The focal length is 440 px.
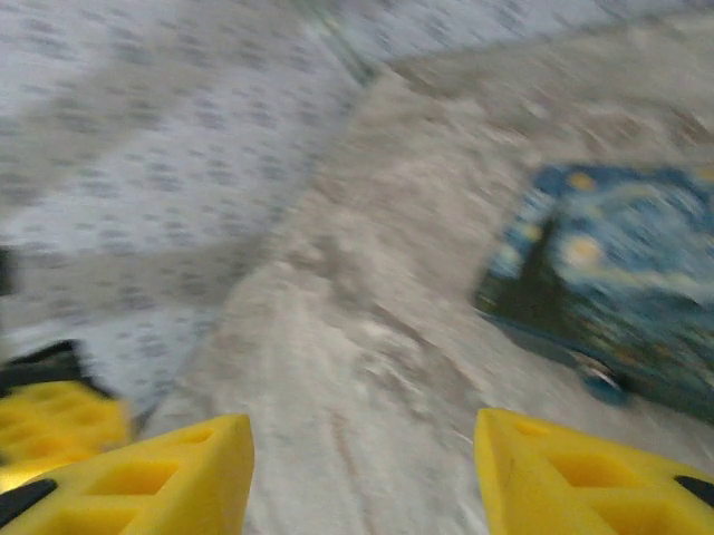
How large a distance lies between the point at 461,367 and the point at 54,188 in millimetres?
553

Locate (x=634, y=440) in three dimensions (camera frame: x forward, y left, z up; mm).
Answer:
(273, -174, -109)

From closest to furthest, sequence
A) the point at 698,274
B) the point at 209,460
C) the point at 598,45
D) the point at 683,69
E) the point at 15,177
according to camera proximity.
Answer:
the point at 209,460 < the point at 698,274 < the point at 683,69 < the point at 598,45 < the point at 15,177

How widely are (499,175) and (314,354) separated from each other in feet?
0.916

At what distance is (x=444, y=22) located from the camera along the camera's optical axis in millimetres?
586

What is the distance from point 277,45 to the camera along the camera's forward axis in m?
0.691

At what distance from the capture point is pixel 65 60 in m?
0.536

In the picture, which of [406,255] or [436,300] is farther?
[406,255]

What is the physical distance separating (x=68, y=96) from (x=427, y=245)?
1.606 feet

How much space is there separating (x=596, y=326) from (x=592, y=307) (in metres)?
0.012

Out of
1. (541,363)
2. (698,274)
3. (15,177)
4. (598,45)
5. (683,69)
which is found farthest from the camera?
(15,177)

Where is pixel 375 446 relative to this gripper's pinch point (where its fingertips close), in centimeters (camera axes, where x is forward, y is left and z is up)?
(29.3, -1.4, -12.3)

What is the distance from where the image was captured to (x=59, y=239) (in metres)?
0.579

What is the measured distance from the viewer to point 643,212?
26.2cm

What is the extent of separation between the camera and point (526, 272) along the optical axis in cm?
29.3

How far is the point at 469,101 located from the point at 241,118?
0.355m

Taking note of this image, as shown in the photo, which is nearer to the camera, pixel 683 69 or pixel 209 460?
pixel 209 460

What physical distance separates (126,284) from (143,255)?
0.162ft

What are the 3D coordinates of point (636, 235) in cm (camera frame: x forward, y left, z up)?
(25.8, -16.6, 1.9)

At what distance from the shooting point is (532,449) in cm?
7.2

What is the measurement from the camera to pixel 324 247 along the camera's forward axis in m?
0.581

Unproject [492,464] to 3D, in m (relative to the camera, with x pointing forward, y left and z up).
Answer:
(0.083, -0.026, -0.038)

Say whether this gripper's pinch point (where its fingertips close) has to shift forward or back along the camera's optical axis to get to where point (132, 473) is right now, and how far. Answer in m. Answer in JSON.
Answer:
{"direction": "back", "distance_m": 0.022}

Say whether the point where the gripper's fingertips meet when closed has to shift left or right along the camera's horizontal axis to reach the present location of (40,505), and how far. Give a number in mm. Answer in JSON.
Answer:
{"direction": "left", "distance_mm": 45}

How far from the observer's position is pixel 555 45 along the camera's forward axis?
0.493 meters

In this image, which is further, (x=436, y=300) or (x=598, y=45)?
(x=598, y=45)

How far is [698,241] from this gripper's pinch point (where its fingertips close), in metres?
0.238
